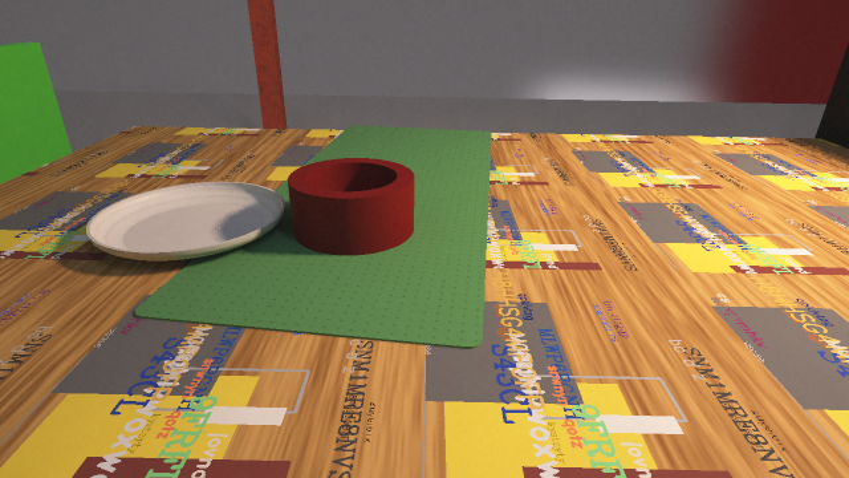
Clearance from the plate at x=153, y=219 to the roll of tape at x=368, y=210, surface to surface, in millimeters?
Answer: About 7 mm
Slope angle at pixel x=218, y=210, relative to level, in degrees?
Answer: About 1°
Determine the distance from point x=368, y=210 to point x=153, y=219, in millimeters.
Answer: About 208 mm
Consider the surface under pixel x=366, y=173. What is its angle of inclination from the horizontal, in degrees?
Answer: About 90°
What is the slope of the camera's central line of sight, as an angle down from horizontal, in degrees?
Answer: About 26°
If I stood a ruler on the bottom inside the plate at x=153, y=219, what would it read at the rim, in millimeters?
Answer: About 15 mm
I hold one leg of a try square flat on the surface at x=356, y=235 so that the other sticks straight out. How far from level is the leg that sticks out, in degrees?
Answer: About 0°
